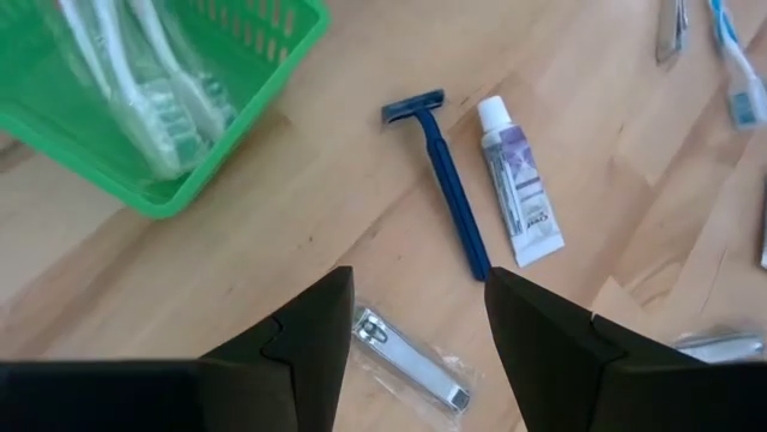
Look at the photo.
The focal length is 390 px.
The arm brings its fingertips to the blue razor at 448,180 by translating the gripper 2.4cm to the right, 0.2cm up and 11.5cm forward.
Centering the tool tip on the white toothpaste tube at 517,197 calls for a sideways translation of 6.7cm to the right.
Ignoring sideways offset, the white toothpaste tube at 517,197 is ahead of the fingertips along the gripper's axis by 12.6cm.
